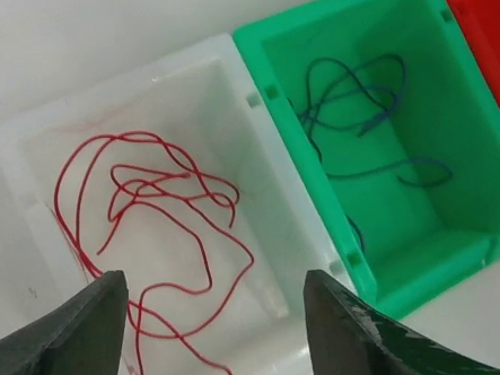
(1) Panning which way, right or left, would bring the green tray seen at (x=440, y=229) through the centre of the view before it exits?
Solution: right
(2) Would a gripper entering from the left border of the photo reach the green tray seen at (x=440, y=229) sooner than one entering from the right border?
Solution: no
